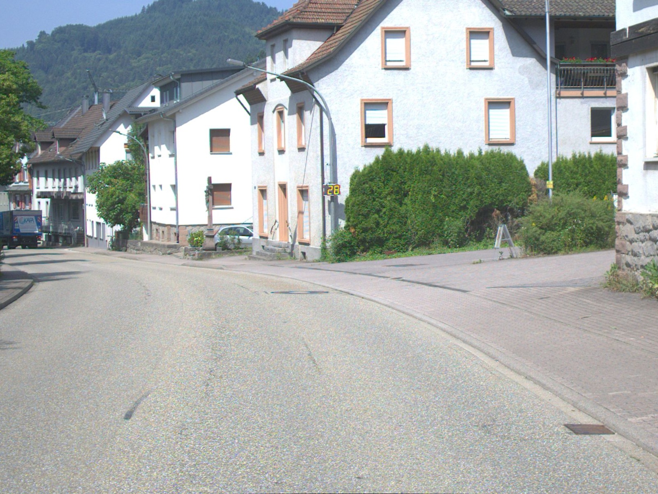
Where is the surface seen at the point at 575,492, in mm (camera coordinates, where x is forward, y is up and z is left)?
(8095, -1402, -1419)

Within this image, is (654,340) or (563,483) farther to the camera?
(654,340)

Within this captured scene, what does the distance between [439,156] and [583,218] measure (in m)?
12.3

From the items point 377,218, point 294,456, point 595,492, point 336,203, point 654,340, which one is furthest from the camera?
point 336,203

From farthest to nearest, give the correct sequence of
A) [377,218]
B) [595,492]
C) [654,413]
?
[377,218], [654,413], [595,492]

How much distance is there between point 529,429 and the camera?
10.5m

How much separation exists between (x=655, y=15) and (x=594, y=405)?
10835 mm

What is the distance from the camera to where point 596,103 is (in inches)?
2187

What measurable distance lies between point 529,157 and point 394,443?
4095 centimetres

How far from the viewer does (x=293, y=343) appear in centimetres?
1752

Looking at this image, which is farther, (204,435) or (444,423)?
(444,423)

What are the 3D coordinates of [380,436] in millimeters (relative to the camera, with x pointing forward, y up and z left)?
(10061, -1346, -367)

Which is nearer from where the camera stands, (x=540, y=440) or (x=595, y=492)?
(x=595, y=492)

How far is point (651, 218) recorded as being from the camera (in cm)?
2113

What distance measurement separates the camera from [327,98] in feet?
173

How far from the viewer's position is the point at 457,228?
160 feet

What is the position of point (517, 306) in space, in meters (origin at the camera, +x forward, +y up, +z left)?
(22.07, -0.93, -2.96)

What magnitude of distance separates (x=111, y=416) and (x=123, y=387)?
194cm

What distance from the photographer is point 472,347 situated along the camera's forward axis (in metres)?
17.0

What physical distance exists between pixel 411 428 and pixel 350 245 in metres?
38.3

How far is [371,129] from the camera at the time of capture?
53041 mm

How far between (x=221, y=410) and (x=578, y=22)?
48.1 m

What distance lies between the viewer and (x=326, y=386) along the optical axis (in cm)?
1300
